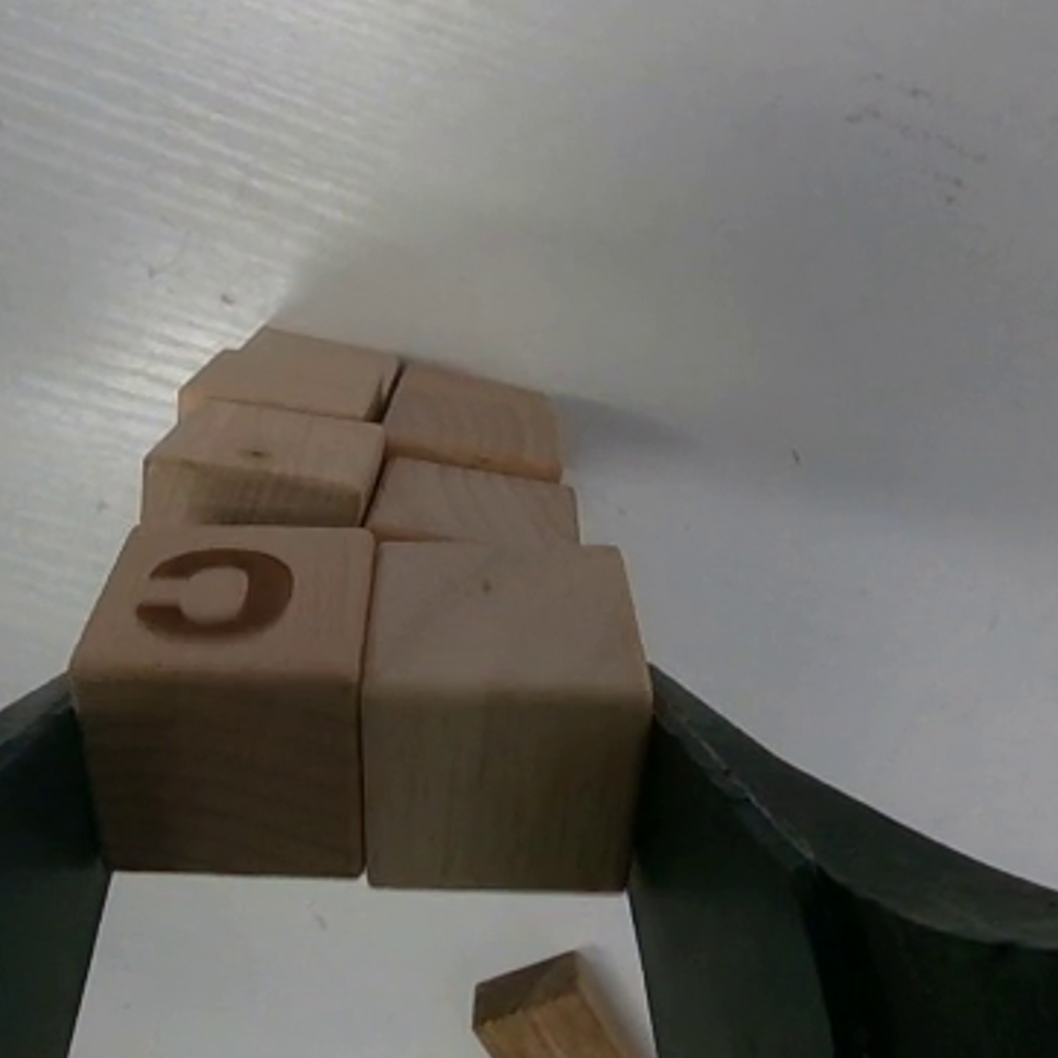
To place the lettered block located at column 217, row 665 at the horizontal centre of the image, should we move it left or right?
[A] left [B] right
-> B
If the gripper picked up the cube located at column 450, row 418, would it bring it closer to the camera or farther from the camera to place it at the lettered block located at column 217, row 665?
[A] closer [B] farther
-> A
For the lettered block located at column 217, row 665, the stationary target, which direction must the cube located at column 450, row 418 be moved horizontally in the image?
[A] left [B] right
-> A
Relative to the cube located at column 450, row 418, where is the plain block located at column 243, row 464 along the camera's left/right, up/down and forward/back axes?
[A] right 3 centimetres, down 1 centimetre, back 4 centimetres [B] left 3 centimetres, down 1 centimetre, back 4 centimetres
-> B
